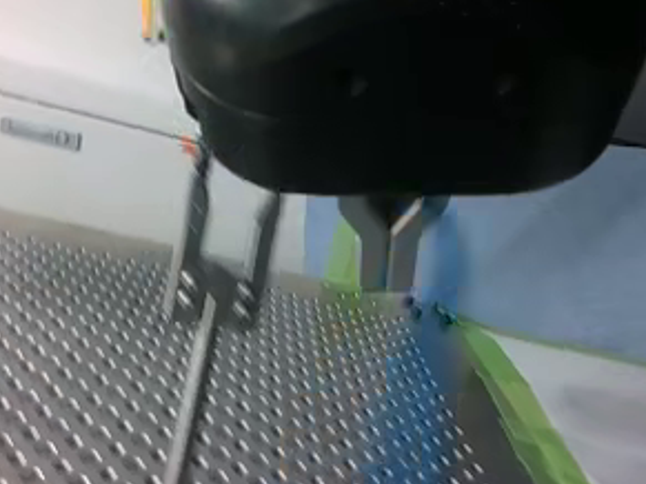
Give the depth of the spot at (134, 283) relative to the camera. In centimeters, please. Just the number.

52.9

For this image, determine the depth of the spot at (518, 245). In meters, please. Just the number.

0.935

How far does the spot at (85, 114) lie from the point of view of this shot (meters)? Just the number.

1.040

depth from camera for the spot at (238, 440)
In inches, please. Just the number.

14.1

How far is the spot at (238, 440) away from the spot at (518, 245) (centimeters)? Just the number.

66.6

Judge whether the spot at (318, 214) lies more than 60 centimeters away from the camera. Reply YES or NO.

YES.

